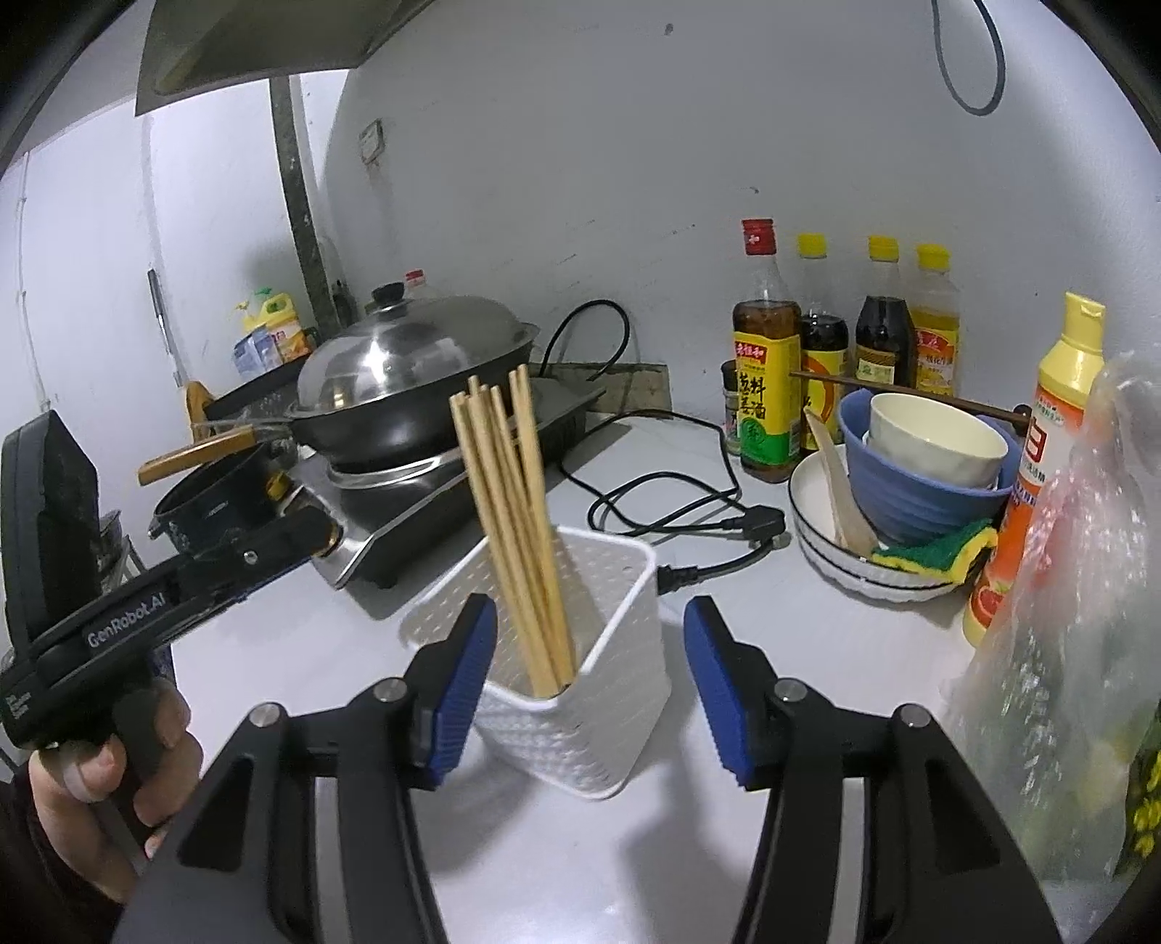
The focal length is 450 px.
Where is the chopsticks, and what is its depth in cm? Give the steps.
Pixel: (515, 508)
Edges: (487, 541), (553, 528)
Size in the image = √((553 - 487)² + (541 - 528)²) = 67 px
Actual size ≈ 3.6 cm
Depth = focal length · actual size / size in the image = 450 · 3.6 / 67 = 24.2 cm
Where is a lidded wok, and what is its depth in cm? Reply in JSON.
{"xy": [407, 384], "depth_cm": 39.3}
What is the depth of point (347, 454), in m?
0.410
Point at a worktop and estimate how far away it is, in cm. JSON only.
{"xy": [725, 834], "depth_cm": 17.2}
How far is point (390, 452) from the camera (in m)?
0.413
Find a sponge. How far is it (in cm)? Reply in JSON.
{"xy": [936, 547], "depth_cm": 21.4}
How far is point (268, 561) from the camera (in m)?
0.134
